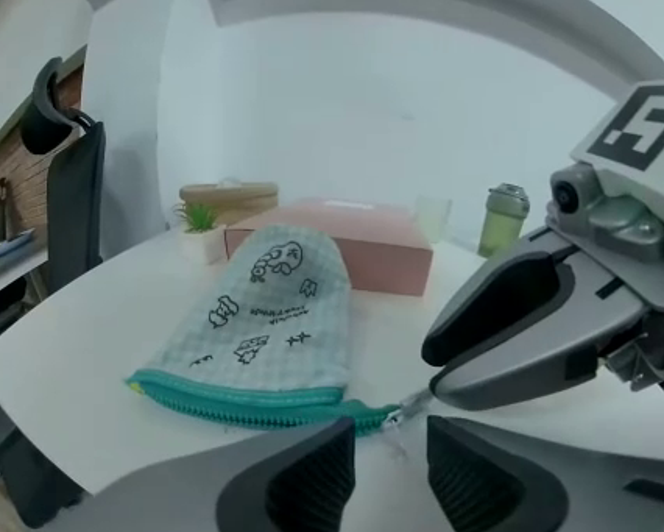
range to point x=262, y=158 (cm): 67
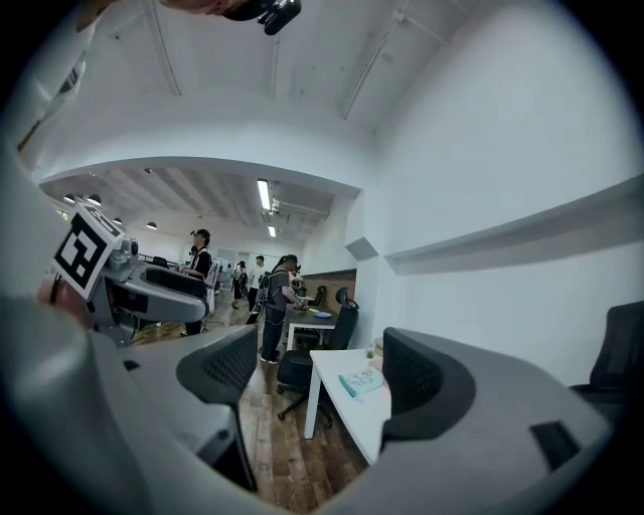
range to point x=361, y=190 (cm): 141
